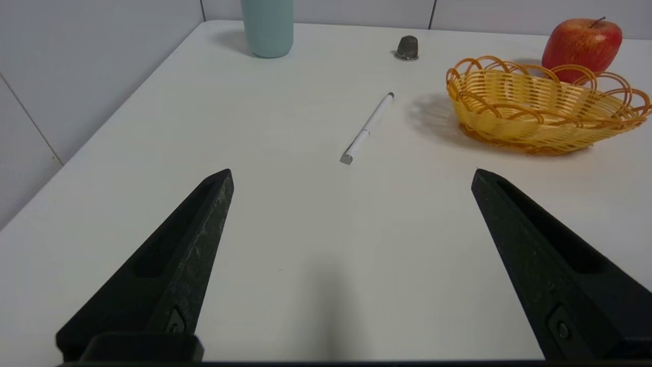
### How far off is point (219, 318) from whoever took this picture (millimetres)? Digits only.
194

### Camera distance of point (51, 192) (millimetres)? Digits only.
262

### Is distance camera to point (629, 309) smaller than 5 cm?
No

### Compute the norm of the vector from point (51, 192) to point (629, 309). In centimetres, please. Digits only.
34.5

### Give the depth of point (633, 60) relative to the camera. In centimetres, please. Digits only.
49.9

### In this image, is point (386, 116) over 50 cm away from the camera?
No

